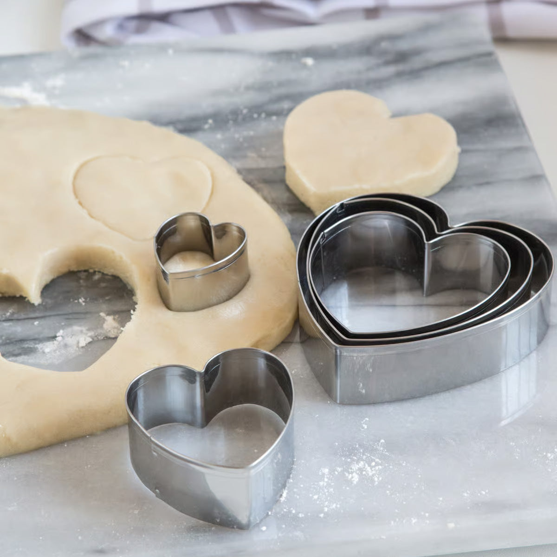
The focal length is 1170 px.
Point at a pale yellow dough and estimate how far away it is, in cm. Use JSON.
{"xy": [364, 150], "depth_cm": 52.1}
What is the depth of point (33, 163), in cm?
51.7
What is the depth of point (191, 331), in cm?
45.3
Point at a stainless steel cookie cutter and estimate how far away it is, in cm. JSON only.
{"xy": [432, 350], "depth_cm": 42.8}
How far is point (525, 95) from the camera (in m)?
0.633
